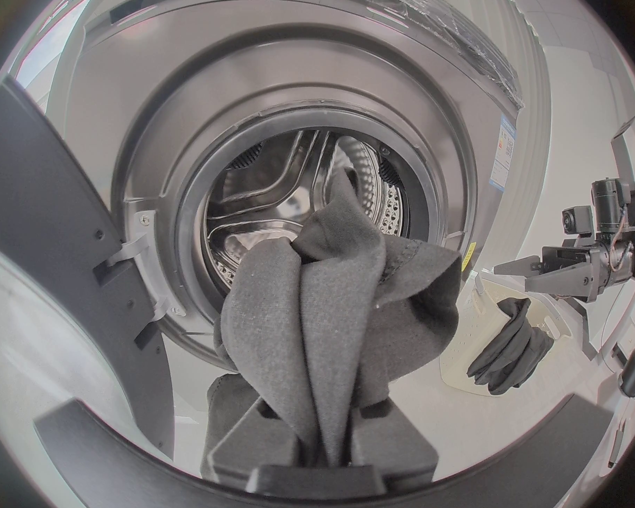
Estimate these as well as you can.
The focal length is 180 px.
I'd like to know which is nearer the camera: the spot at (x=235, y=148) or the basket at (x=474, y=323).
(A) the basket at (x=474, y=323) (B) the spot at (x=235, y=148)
(B) the spot at (x=235, y=148)
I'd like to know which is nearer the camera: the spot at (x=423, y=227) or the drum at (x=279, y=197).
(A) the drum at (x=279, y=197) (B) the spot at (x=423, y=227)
(B) the spot at (x=423, y=227)
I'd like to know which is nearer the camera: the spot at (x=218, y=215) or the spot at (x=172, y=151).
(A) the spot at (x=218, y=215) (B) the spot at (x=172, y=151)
(B) the spot at (x=172, y=151)
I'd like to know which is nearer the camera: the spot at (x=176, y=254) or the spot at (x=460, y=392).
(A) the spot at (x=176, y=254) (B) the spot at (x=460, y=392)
(A) the spot at (x=176, y=254)
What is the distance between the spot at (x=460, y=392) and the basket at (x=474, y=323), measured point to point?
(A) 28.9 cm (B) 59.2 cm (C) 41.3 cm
(A) 28.9 cm
